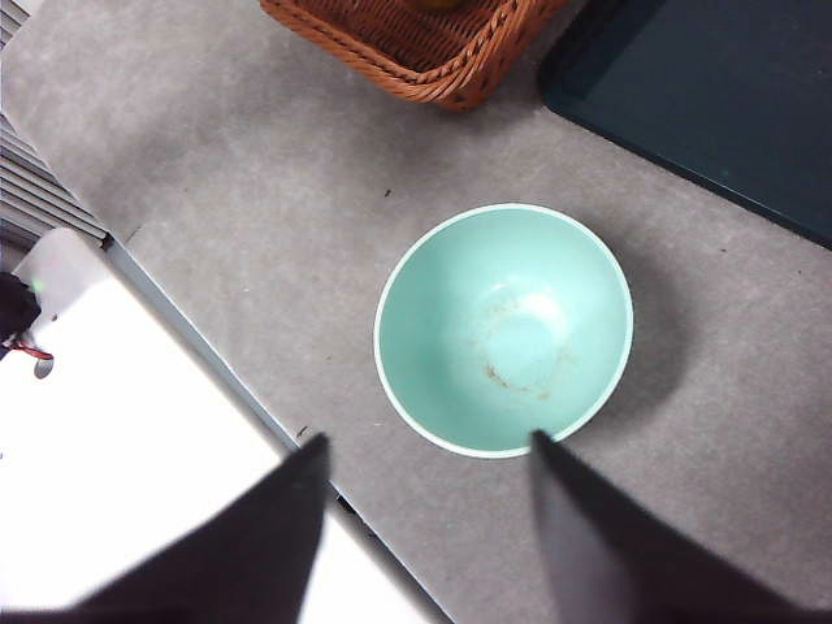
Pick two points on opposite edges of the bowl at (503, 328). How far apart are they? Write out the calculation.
Real size ≈ 11.5 cm
Edge pixels: (380, 376), (625, 283)
Size in the image = √((625 − 380)² + (376 − 283)²) = 262 px
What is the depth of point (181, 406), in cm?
37.9
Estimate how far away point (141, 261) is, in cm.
43.2
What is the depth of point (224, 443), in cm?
36.0
